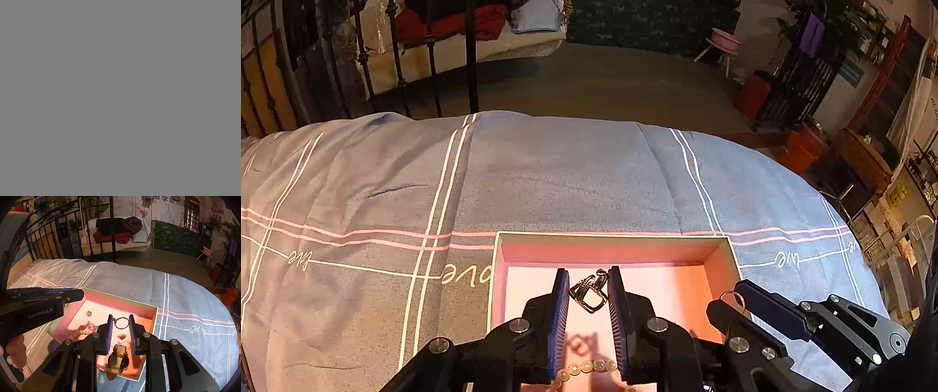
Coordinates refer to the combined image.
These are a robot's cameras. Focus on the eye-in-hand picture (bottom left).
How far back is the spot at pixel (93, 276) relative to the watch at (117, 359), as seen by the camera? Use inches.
9.6 in

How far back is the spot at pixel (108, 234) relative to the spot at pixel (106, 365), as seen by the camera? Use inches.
42.7 in

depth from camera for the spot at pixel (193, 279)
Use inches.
45.8 in

